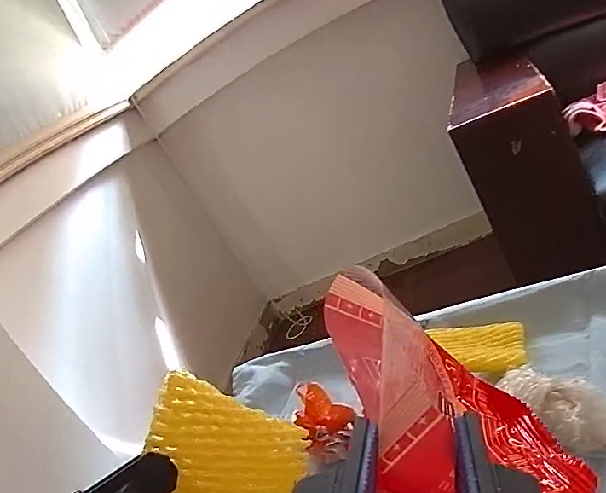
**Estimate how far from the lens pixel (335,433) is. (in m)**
Close to 0.37 metres.

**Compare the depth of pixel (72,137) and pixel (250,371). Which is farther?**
Pixel (72,137) sits farther back.

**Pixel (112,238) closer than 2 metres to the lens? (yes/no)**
Yes

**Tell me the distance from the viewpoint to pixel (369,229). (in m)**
About 1.74 metres.

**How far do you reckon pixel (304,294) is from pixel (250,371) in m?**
Estimated: 1.36 metres.

